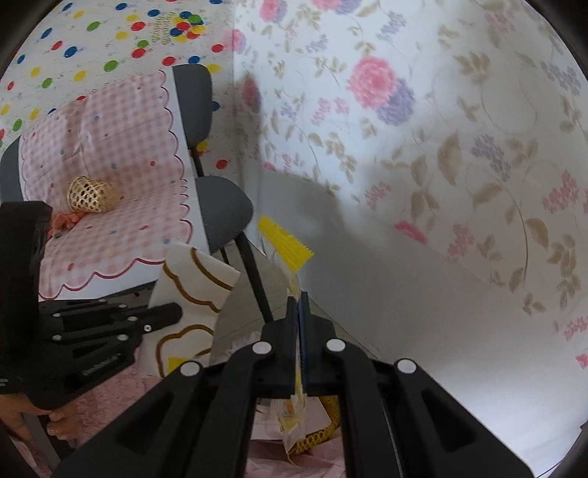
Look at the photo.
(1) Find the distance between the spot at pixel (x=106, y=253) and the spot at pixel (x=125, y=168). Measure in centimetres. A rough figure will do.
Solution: 35 centimetres
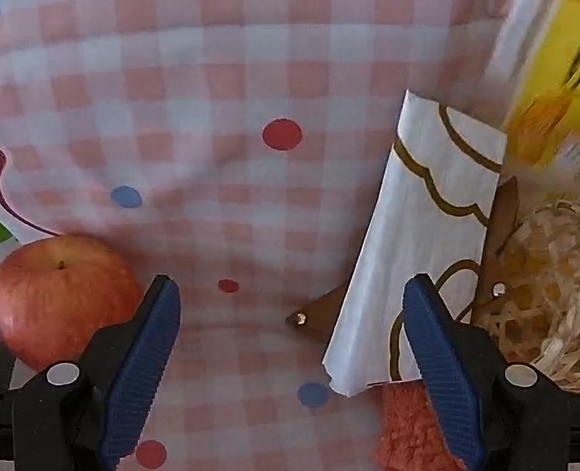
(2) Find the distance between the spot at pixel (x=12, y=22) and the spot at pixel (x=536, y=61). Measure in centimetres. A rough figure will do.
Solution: 22 centimetres
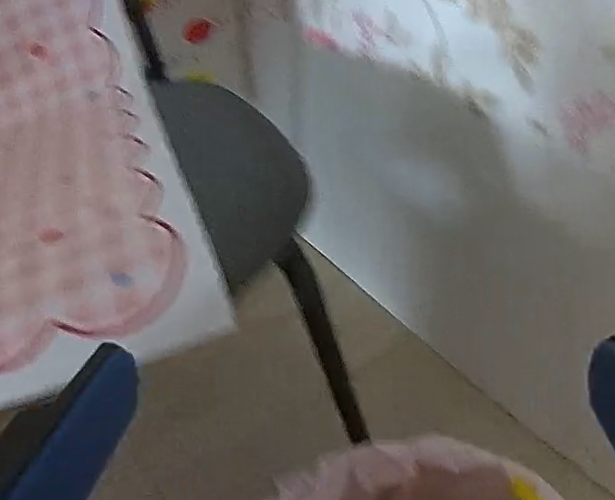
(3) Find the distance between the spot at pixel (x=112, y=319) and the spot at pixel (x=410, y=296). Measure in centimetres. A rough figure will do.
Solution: 59 centimetres
